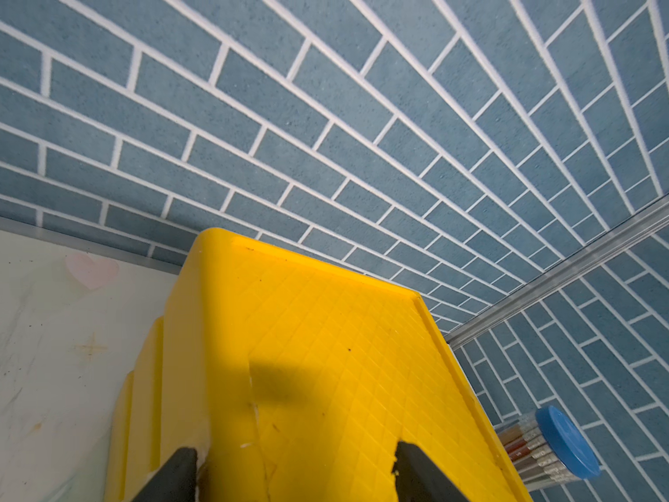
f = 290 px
How far ahead of the fingertips is the blue cap located at column 569, row 445, measured along the gripper's pointing direction?
=> Approx. 137 millimeters
Operator check: the blue cap located at column 569, row 445 left or right of TCP?
=> Right
